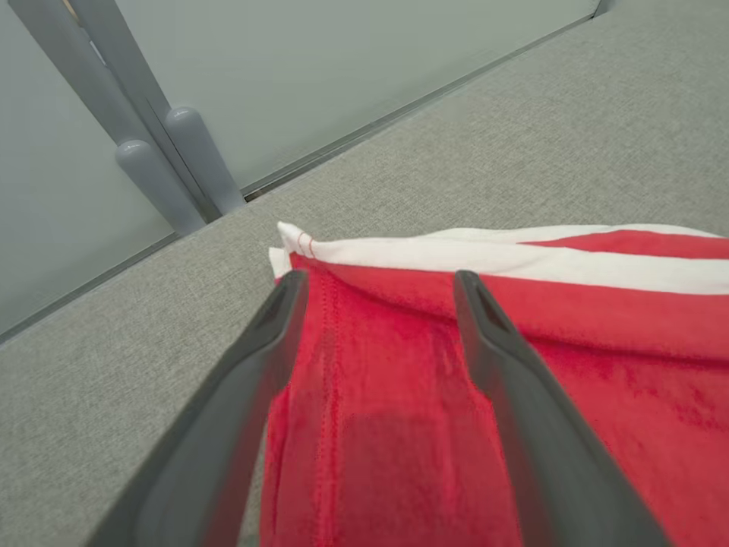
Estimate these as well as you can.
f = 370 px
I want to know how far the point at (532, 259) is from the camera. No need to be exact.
17 cm
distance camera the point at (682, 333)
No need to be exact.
13 cm
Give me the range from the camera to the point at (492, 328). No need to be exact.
8 cm
